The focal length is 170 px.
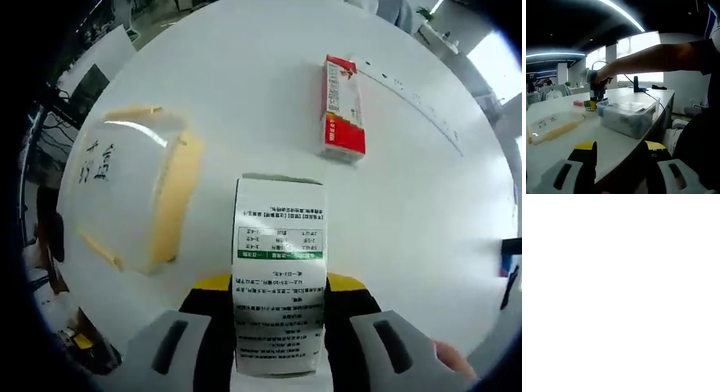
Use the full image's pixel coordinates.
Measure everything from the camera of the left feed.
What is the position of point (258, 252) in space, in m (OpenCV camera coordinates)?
(-0.011, 0.027, 0.087)

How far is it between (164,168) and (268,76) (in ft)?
0.500

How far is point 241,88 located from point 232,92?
0.037ft

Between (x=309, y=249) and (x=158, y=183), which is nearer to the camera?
(x=309, y=249)

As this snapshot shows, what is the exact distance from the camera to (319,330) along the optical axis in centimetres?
7.8

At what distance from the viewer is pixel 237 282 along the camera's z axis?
8.2cm

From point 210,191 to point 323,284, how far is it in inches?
4.50

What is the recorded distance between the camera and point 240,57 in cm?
17.0

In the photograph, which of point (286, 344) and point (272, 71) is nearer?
point (286, 344)

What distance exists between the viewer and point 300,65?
0.571 feet

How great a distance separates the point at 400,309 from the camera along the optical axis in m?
0.137

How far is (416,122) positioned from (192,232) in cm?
31.8

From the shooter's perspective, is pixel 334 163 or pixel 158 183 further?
pixel 334 163

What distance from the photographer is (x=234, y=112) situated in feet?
0.508

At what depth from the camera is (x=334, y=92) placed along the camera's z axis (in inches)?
5.58

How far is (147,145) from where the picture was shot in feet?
0.423

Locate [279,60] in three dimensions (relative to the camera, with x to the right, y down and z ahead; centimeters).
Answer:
(-0.1, -18.1, 17.3)
